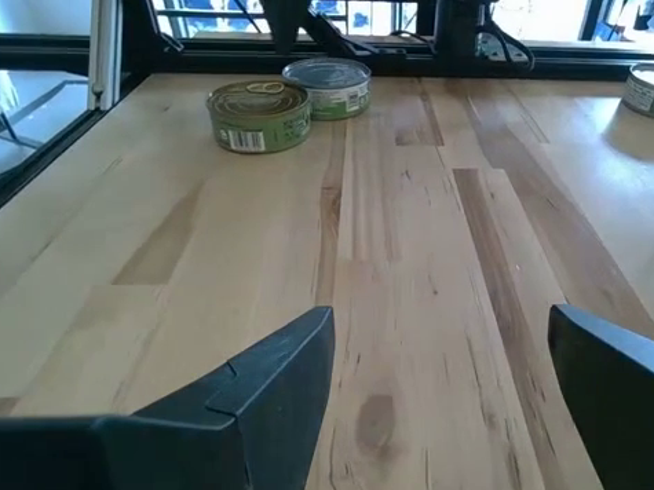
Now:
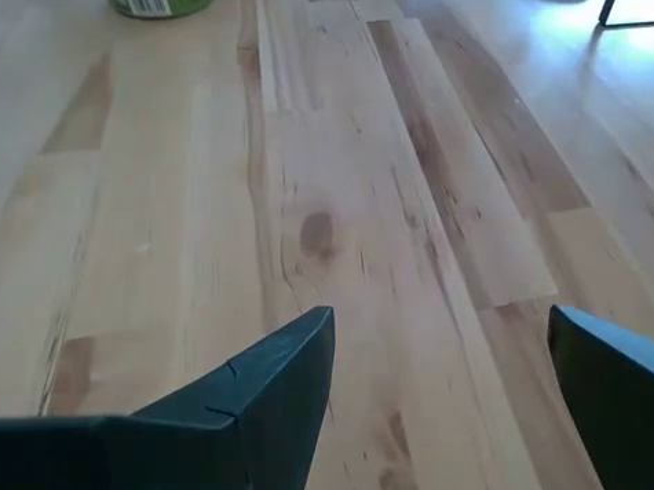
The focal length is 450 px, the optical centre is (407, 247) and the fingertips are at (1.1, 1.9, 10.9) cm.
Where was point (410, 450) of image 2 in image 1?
out of view
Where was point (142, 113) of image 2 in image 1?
[216, 249]
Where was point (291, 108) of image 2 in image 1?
[365, 258]
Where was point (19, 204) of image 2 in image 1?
[74, 340]
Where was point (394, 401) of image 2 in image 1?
out of view
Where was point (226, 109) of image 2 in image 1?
[299, 253]
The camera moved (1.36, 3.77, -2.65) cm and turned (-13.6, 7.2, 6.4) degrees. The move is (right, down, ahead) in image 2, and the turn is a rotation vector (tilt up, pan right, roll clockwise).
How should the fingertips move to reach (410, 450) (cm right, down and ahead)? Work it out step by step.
Match in image 1: out of view, so can't triangulate
Depth ~ 16.8 cm
Right of the camera = (x - centre x) * depth / focal length = (410 - 407) * 16.8 / 450 = 0.1 cm
Down from the camera = (y - centre y) * depth / focal length = (450 - 247) * 16.8 / 450 = 7.6 cm
From the fingertips = (right, down, depth) - fingertips = (0.1, 7.6, 16.8) - (1.1, 1.9, 10.9) = (-1.0, 5.7, 5.9) cm
Would the fingertips close on that exact spot? no
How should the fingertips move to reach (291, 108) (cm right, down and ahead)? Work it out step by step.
Match in image 1: (365, 258)
Lens distortion: small
Corrected for the turn = (365, 258) rotated by (13.6, -7.2, -6.4) degrees = (301, 157)
Shift in y = 157 - 108 = 49 px
Pixels from centre = 157 - 247 = -90 px
Depth = (focal length * move down - pixels from centre * move ahead) / shift = (450 * 3.77 - (-90) * (-2.65)) / 49 = (1696.5 - 238.5) / 49 = 1458 / 49 = 29.8 cm
Right of the camera ~ -7.8 cm
Down from the camera ~ -9.3 cm
From the fingertips = (right, down, depth) - fingertips = (-7.8, -9.3, 29.8) - (1.1, 1.9, 10.9) = (-8.9, -11.2, 18.9) cm
Would the fingertips close on that exact spot? no
